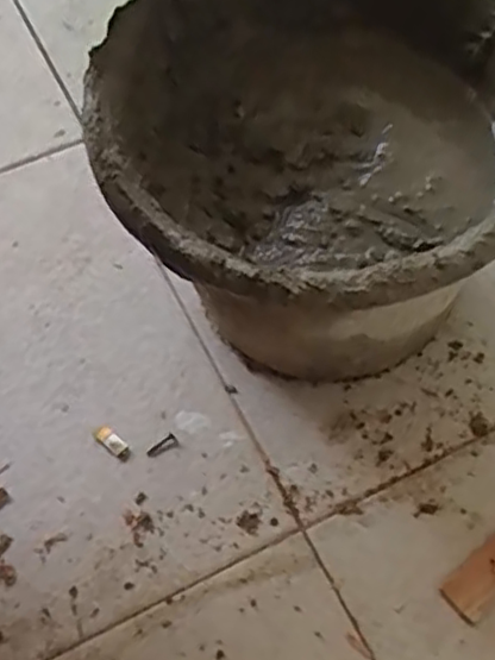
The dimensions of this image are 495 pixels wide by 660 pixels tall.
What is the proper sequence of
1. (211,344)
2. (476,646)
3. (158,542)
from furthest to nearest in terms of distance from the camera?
(211,344) → (158,542) → (476,646)

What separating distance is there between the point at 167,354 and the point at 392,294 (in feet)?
0.80

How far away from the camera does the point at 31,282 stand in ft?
2.04

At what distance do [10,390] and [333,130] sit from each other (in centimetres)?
30.0

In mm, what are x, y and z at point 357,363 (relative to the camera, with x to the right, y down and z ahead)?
(76, 23, 520)

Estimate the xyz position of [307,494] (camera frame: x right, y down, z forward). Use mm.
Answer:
(42, 113, 522)

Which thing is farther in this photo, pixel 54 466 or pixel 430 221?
pixel 54 466

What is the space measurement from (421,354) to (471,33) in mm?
222

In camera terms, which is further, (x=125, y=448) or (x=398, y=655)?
(x=125, y=448)

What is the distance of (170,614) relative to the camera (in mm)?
487

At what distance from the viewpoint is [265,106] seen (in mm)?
528

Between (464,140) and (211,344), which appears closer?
(464,140)

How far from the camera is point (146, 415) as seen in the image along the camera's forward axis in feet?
1.84

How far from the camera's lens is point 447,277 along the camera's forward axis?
1.240 feet

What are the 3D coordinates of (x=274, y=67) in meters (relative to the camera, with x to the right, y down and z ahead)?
(0.019, -0.183, 0.544)

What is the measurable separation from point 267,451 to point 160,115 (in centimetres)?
23.8

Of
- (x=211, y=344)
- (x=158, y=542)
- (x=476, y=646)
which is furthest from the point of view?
(x=211, y=344)

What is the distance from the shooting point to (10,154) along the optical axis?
688 millimetres

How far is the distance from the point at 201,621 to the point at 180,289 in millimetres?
250

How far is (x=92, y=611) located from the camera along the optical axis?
19.40 inches

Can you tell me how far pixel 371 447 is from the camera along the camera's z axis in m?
0.53

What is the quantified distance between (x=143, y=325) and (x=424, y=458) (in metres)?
0.23

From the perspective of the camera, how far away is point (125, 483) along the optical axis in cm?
53.2
